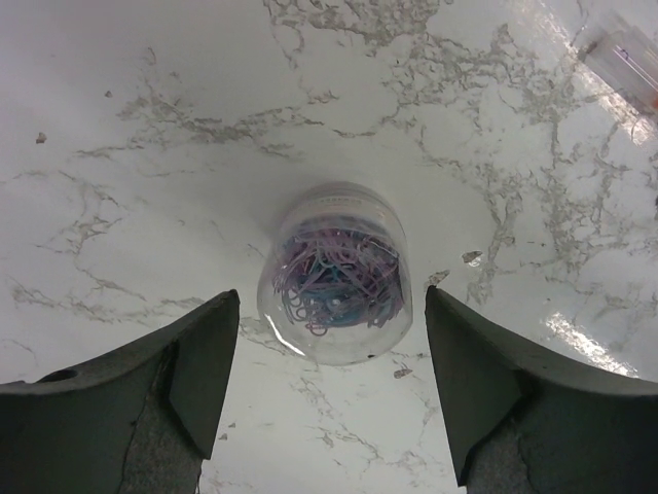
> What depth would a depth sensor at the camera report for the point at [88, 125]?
The point at [88, 125] sits about 17.5 cm away.
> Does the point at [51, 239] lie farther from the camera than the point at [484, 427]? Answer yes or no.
yes
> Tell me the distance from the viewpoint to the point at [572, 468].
Around 6.2 cm.
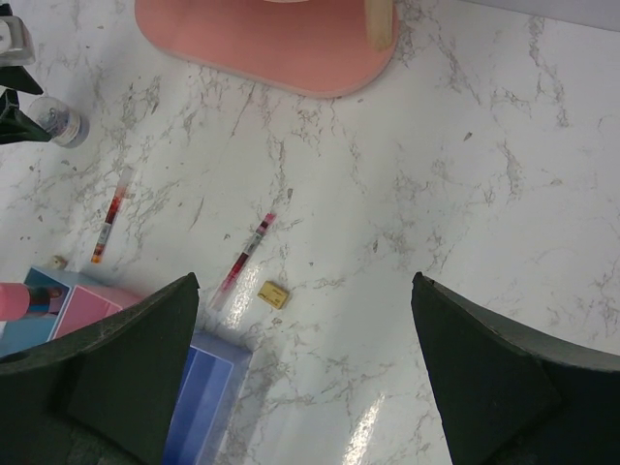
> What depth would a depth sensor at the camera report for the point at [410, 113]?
The point at [410, 113] sits about 47.8 cm away.
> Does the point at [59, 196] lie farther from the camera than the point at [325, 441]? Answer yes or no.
yes
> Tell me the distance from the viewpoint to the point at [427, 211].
Around 45.3 cm.
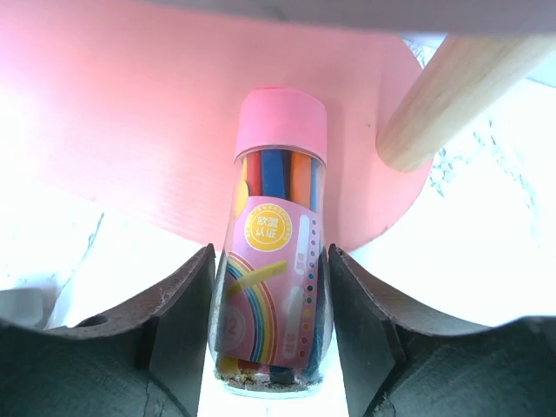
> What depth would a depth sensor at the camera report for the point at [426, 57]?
The point at [426, 57] sits about 23.7 cm away.
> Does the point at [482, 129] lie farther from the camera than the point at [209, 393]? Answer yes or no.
yes
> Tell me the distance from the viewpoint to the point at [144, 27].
Around 20.0 cm.
